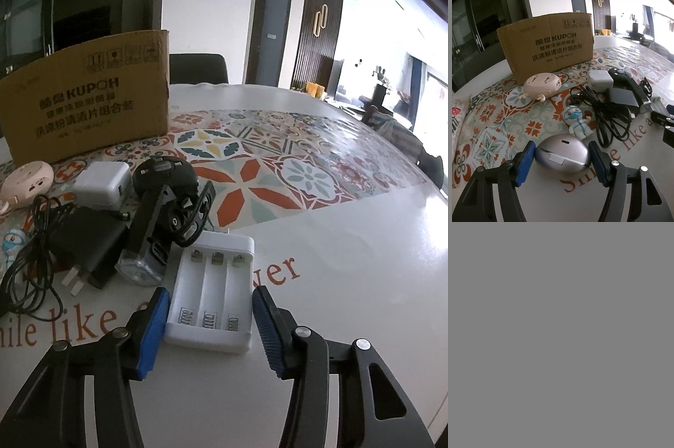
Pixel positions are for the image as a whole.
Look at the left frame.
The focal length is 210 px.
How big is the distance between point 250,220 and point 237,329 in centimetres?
9.3

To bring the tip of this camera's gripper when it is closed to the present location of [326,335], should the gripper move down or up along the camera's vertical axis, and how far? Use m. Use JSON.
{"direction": "down", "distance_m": 0.027}

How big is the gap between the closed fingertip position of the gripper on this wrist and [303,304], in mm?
62

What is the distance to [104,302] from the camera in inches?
4.44

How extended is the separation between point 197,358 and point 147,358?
4.6 centimetres

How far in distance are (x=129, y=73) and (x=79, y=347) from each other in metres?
0.261

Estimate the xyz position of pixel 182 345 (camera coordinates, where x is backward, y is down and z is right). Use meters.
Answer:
(-0.097, 0.063, -0.021)

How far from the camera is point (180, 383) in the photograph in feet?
0.290

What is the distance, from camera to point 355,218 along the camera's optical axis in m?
0.197

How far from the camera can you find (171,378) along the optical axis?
0.294 feet

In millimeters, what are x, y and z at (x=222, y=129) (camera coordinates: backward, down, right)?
(-299, -143, -1)

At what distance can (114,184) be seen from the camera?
0.494 ft

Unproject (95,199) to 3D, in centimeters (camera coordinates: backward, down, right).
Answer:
(-14.8, -2.1, -10.3)

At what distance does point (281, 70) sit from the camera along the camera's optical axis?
2241mm

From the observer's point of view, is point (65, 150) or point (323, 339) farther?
point (65, 150)

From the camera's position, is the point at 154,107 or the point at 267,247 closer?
the point at 267,247

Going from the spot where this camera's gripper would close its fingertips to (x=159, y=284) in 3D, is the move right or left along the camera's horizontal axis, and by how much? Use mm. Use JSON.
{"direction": "left", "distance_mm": 33}

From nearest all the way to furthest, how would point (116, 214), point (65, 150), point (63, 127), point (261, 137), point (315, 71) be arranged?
point (116, 214) < point (63, 127) < point (65, 150) < point (261, 137) < point (315, 71)

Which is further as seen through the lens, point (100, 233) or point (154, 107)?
point (154, 107)

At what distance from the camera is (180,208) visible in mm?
130

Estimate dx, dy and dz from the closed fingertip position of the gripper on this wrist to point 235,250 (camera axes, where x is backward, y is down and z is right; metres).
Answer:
(-0.003, -0.029, 0.014)

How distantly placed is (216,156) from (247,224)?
10.8cm

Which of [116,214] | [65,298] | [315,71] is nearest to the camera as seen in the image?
[65,298]

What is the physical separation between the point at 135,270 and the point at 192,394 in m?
0.078

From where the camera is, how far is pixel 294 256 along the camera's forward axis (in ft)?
0.507

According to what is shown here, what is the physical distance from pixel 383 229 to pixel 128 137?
0.334m

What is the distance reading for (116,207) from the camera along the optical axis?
0.159 m
